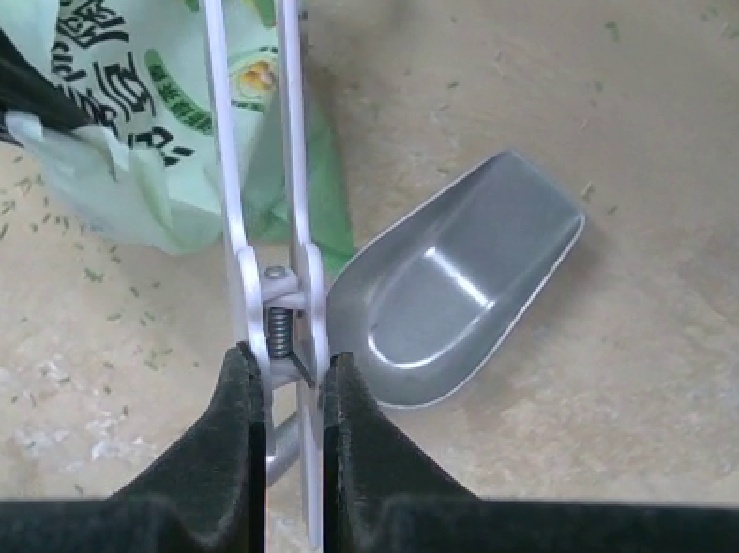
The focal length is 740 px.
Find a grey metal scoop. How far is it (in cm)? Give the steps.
Pixel: (428, 300)
Edge pixels: (398, 222), (507, 331)
Size in pixels = sqrt((507 - 398)**2 + (331 - 222)**2) = 154 px
Real size ~ 7.5 cm
Depth = focal length * real size / size in pixels = 740 * 7.5 / 154 = 36.0 cm
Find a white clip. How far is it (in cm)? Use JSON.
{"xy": [278, 306], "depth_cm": 14.8}
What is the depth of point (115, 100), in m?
0.266
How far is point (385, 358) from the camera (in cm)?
38.8
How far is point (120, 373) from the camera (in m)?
0.429
